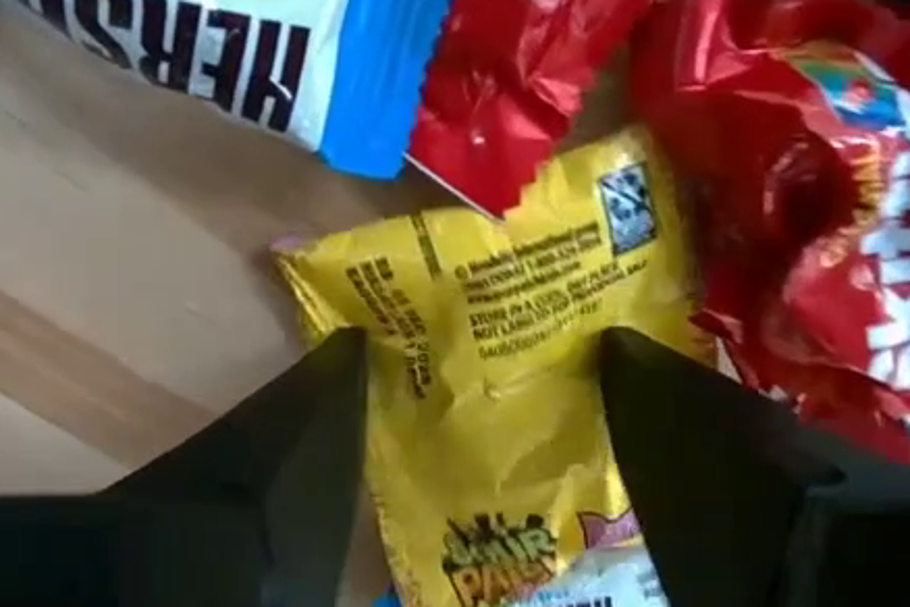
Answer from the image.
### The blue-and-white packet seen at 148,9 closer than 20 cm to the fingertips?
Options: Yes | No
Yes

### How far away is the yellow packet seen at 522,314 from the hand's fingertips? In centimeters, please.
1.6 cm

### Left/right offset of the red packet seen at 877,260 with respect to the end effector?
Options: 5.0 cm to the left | 5.0 cm to the right
5.0 cm to the right

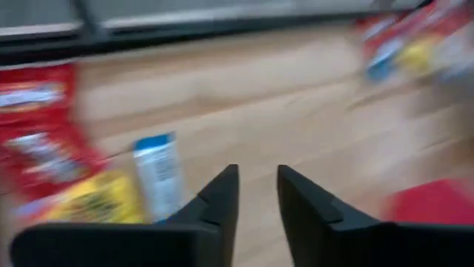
### The blue-and-white packet seen at 158,176 closer than 7 cm to the fingertips?
Options: No | Yes
No

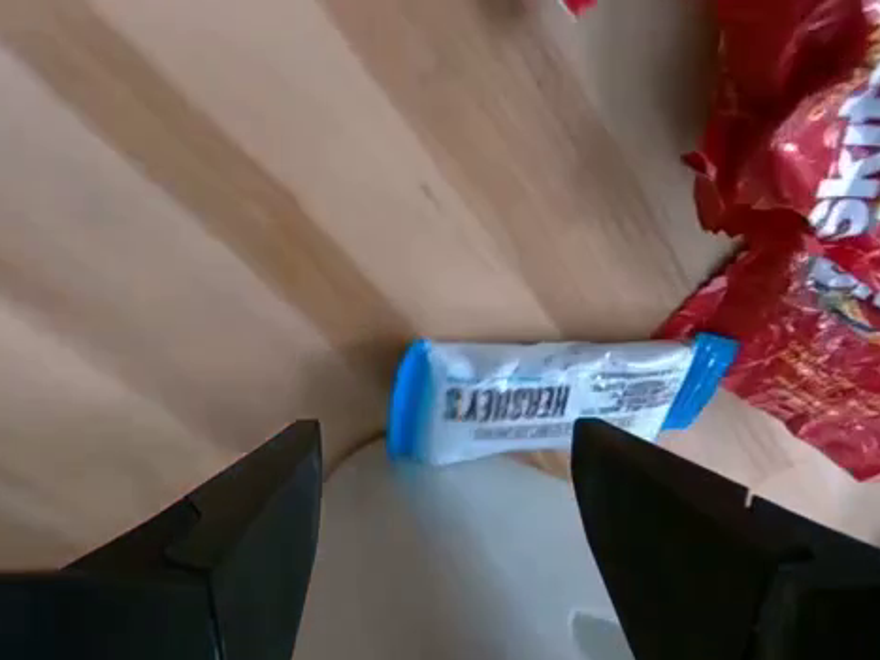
### The crumpled red packet seen at 839,247 closer than 20 cm to the fingertips?
Options: No | Yes
Yes

